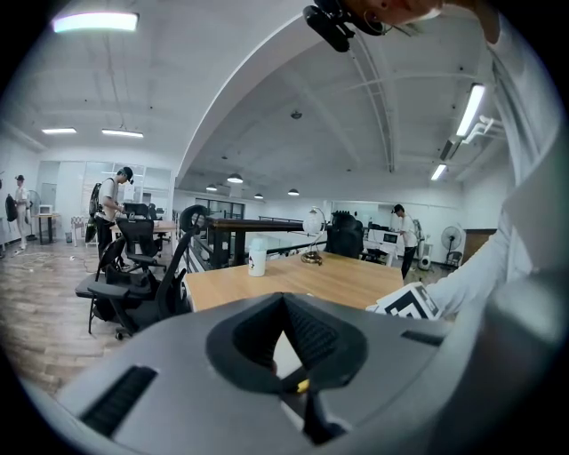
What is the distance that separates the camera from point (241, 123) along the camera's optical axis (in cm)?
301.0

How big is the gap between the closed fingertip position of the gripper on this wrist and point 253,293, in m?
0.45

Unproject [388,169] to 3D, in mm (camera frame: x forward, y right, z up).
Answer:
(4201, 4122, 2231)

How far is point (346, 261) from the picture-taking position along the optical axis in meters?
1.02

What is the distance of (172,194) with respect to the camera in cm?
371.4

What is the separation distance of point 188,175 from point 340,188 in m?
6.59

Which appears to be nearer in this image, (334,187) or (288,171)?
(334,187)

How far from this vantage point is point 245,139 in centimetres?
385.7

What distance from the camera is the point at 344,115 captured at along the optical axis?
237.7cm

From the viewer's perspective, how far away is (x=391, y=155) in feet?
10.59

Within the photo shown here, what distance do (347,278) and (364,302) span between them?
0.783 feet

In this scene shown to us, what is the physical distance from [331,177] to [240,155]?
3.88m

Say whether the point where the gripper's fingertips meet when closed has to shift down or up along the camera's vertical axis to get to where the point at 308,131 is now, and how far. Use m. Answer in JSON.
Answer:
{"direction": "up", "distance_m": 2.704}

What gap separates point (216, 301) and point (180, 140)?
4968 millimetres

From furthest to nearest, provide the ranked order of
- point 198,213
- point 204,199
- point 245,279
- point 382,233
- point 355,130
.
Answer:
point 204,199, point 355,130, point 382,233, point 198,213, point 245,279

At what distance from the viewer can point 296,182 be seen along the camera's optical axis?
236.57 inches

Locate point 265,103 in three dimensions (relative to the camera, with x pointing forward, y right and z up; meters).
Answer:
(2.329, -0.393, 2.715)

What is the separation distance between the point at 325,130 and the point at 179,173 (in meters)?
4.53

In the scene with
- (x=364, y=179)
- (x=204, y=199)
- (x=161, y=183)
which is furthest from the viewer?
(x=204, y=199)

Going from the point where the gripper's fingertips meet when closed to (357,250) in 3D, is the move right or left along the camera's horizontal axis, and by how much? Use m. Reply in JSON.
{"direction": "right", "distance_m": 0.667}

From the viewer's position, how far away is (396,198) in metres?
4.11

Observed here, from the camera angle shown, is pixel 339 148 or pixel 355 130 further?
pixel 339 148

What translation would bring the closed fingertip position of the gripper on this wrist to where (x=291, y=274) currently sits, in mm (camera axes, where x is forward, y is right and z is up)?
(594, 35, -207)

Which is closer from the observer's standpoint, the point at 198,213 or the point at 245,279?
the point at 245,279

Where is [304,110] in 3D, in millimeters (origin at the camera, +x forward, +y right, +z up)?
(2466, 483, 2633)

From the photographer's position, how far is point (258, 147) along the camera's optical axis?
4.31 meters

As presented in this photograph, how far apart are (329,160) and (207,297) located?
5676 millimetres
